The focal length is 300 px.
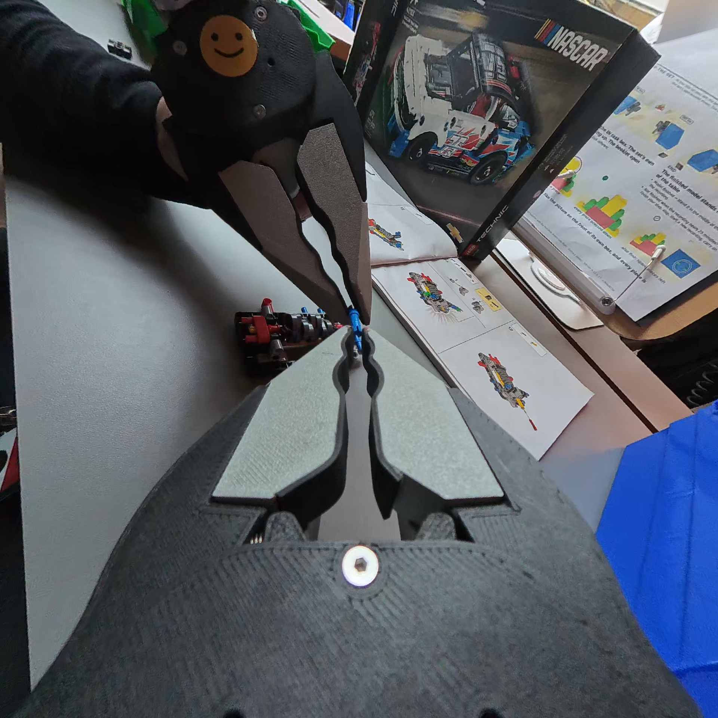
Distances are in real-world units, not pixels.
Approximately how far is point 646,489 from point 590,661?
1.045ft

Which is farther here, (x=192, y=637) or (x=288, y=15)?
(x=288, y=15)

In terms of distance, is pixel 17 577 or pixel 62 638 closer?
pixel 62 638

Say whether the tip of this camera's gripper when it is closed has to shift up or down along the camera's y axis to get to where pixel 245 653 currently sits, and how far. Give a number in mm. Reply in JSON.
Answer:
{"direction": "down", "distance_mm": 54}

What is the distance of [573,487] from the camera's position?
0.284 m

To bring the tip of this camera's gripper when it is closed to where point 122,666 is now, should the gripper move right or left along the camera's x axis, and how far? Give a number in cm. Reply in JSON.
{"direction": "left", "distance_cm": 3.1}

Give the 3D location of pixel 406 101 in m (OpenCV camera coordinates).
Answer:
(0.081, -0.439, 0.514)

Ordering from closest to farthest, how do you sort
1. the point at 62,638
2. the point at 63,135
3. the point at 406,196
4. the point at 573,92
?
the point at 62,638, the point at 63,135, the point at 573,92, the point at 406,196

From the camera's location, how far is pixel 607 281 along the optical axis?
0.410 m

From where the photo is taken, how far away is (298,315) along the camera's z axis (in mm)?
228

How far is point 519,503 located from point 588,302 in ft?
1.545

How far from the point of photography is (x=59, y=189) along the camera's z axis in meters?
0.245

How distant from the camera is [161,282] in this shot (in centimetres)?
23.4

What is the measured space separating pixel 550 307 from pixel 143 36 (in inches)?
29.99

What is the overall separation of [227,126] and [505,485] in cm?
18.4

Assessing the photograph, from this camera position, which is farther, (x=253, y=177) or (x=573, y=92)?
(x=573, y=92)

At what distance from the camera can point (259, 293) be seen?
0.266 meters

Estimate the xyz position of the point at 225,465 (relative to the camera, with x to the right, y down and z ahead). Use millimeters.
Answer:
(-31, 25, 70)

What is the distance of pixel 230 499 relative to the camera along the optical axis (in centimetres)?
6.4

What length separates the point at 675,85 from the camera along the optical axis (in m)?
0.393

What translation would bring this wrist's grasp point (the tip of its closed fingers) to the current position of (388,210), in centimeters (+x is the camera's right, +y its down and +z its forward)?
(4.5, -21.0, 30.1)

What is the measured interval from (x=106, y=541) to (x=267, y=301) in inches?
7.07

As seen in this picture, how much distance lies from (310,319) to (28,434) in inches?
6.58

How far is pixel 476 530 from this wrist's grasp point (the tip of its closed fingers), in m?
0.108

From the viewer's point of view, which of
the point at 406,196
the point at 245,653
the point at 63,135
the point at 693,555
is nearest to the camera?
the point at 245,653

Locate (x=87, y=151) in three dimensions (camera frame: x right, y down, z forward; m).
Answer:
(-0.207, -0.158, 0.229)

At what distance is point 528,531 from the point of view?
2.31 inches
